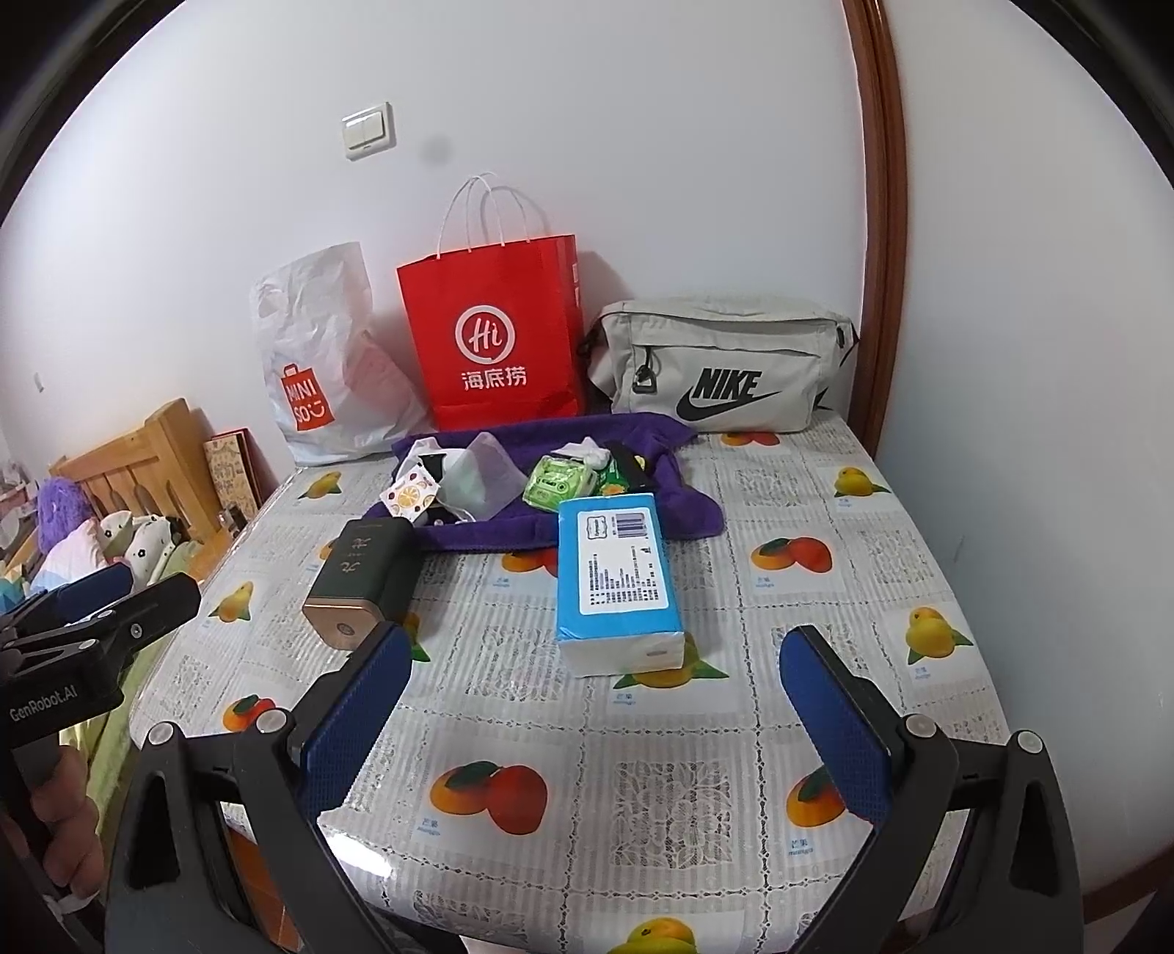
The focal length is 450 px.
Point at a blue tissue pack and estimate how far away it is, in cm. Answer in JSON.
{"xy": [621, 580], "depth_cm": 33.8}
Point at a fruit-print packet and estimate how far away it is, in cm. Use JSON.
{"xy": [412, 496], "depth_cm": 47.0}
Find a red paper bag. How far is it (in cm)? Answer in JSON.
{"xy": [496, 338], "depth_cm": 57.6}
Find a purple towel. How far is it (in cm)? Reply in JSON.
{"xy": [690, 507], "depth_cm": 44.9}
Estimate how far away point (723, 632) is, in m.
0.359
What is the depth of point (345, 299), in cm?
49.8
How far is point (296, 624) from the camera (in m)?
0.386
